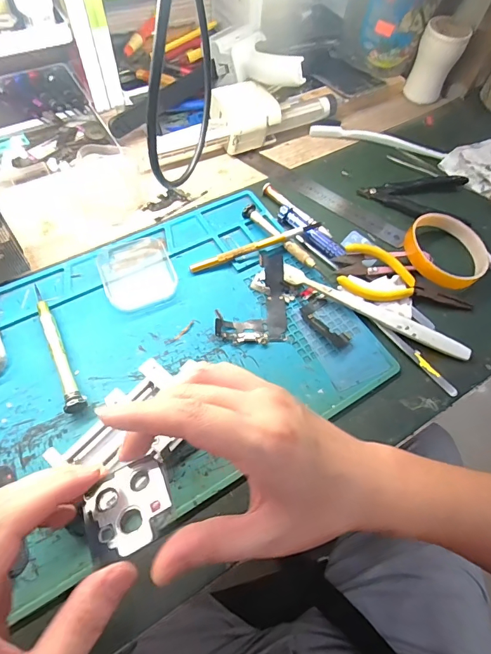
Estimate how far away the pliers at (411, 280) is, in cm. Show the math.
Edge pixels: (345, 247), (471, 310)
Real size across the view: about 13.4 cm
Size in pixels = sqrt((471 - 345)^2 + (310 - 247)^2) = 141 px
Focal length: about 400 px
Distance from the camera = focal length * real size / size in pixels = 400 * 13.4 / 141 = 38.0 cm
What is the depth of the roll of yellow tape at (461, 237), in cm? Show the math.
Edge pixels: (412, 224), (482, 277)
Real size across the view: about 8.8 cm
Size in pixels = sqrt((482 - 412)^2 + (277 - 224)^2) = 88 px
Distance from the camera = focal length * real size / size in pixels = 400 * 8.8 / 88 = 40.0 cm
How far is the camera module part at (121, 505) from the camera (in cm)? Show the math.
Edge pixels: (85, 532), (170, 496)
Real size across the view: about 5.0 cm
Size in pixels = sqrt((170 - 85)^2 + (532 - 496)^2) = 92 px
Distance from the camera = focal length * real size / size in pixels = 400 * 5.0 / 92 = 21.7 cm
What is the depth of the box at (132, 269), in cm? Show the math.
Edge pixels: (103, 286), (172, 263)
Real size across the view: about 6.8 cm
Size in pixels = sqrt((172 - 103)^2 + (286 - 263)^2) = 73 px
Distance from the camera = focal length * real size / size in pixels = 400 * 6.8 / 73 = 37.3 cm
